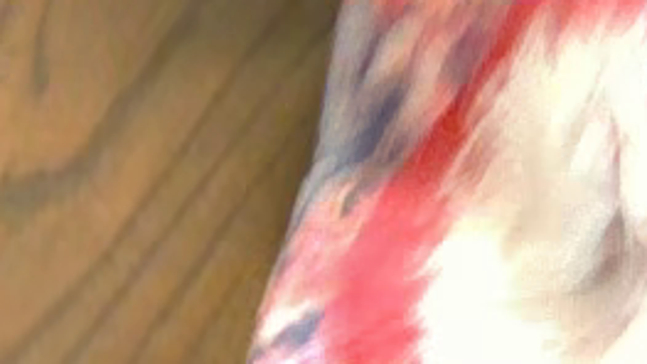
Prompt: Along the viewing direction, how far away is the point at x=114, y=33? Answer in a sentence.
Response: The range from the camera to the point at x=114, y=33 is 26.6 centimeters.

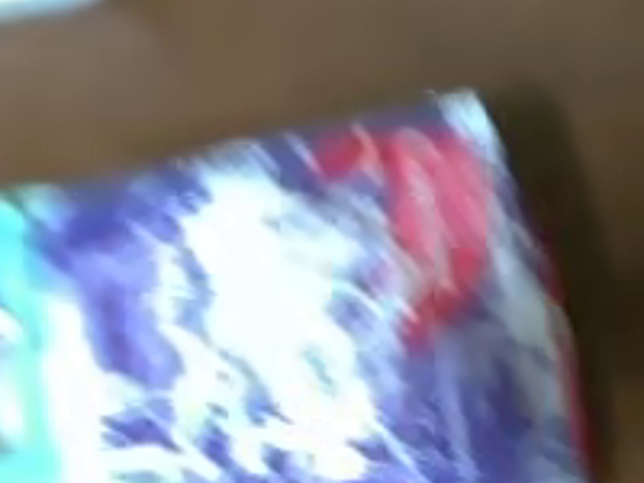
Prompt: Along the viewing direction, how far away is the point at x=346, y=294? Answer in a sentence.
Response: The range from the camera to the point at x=346, y=294 is 23.5 centimeters.

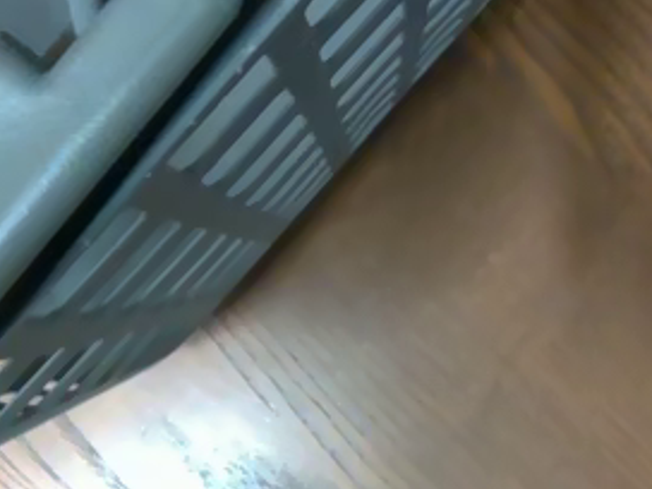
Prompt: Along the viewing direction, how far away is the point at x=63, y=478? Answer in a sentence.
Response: The range from the camera to the point at x=63, y=478 is 36.1 centimeters.

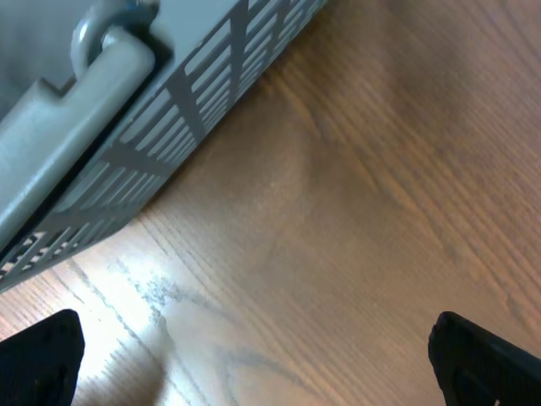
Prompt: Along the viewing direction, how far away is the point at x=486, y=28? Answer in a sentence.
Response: The range from the camera to the point at x=486, y=28 is 36.9 centimeters.

